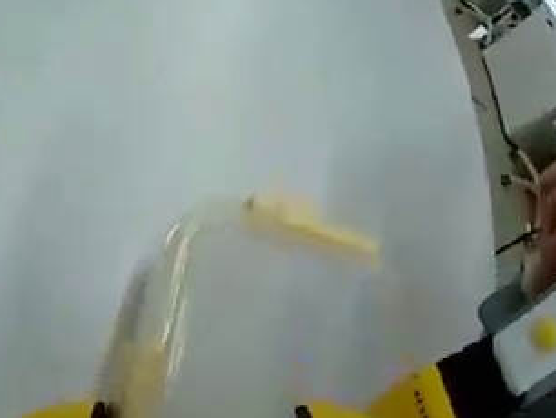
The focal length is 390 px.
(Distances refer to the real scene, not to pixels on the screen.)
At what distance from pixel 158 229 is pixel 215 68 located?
122 millimetres

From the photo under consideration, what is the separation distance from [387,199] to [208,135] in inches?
5.64

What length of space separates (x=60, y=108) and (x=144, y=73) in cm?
5.8

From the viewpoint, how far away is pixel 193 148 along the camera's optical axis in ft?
0.724

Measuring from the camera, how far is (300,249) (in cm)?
23.3

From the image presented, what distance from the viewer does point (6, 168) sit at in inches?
6.46

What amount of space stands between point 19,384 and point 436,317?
28.5cm

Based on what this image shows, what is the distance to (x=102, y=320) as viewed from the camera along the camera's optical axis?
0.547 ft

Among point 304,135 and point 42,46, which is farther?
point 304,135

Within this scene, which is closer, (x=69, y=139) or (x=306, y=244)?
(x=69, y=139)

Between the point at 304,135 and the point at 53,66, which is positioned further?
the point at 304,135

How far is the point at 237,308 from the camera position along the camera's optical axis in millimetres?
203

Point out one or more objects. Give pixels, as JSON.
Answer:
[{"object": "clear plastic container", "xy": [229, 398]}]

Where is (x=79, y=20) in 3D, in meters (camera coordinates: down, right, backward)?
(-0.130, -0.127, -0.211)

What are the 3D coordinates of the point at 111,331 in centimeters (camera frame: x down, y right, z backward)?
(6.0, -7.9, -16.7)

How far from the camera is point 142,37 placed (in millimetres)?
230

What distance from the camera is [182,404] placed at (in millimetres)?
172

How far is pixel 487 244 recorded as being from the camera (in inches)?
13.63
